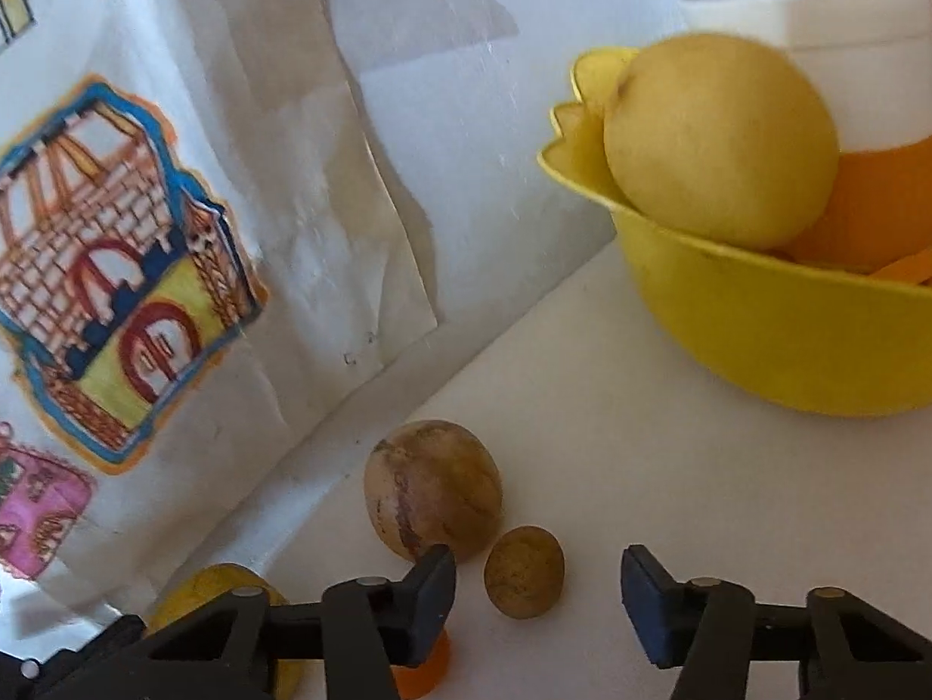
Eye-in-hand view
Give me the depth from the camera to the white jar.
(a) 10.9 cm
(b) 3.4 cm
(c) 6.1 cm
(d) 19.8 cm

a

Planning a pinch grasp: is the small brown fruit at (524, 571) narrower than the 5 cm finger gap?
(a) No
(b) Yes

b

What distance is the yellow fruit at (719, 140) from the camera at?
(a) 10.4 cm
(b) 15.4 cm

a

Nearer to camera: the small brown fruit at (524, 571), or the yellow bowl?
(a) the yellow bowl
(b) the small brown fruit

a

